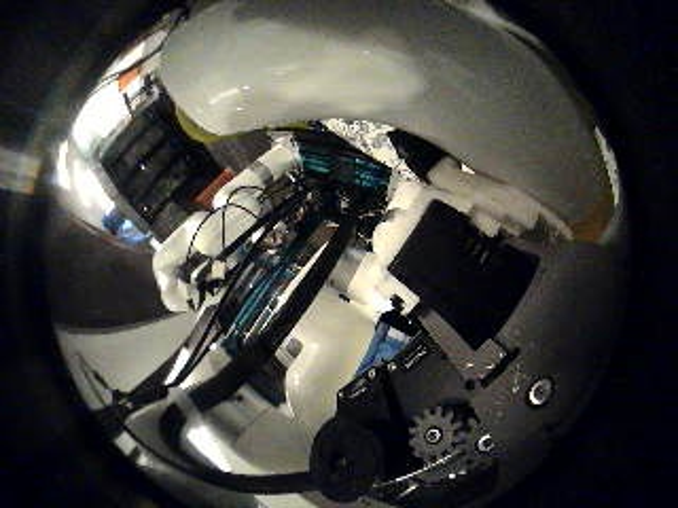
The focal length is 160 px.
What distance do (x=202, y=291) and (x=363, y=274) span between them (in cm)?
39.8

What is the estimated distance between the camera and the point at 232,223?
36.4 centimetres

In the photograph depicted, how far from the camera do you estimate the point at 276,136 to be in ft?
1.541

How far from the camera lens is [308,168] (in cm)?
55.5

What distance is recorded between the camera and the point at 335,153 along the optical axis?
0.447 m

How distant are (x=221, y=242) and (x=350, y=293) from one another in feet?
1.105

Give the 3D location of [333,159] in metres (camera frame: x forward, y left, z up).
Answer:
(0.470, 0.013, 0.289)

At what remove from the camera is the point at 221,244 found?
1.159ft

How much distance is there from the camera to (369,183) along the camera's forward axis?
481mm

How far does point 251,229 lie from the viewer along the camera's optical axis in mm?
371

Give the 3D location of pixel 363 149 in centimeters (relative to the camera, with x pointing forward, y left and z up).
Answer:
(32.4, -5.8, 22.9)

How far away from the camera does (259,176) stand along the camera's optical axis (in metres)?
0.446

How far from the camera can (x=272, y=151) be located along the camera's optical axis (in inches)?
18.73

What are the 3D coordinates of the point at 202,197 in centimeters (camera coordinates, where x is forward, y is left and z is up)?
(195.3, 209.5, 81.9)

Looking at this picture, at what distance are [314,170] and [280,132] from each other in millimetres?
183

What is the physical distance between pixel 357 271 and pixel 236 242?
0.939 ft
